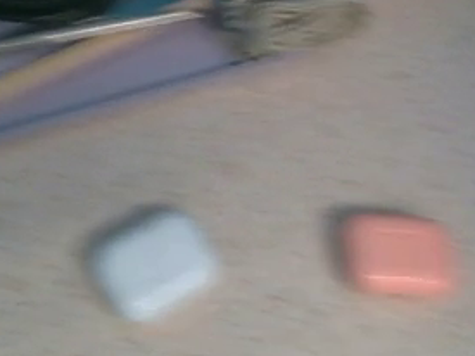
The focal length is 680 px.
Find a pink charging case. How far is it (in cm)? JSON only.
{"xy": [398, 254], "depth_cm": 35.0}
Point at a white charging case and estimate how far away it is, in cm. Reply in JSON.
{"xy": [154, 263], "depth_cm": 33.3}
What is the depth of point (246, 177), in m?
0.388
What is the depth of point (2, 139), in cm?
38.1
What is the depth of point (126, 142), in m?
0.392
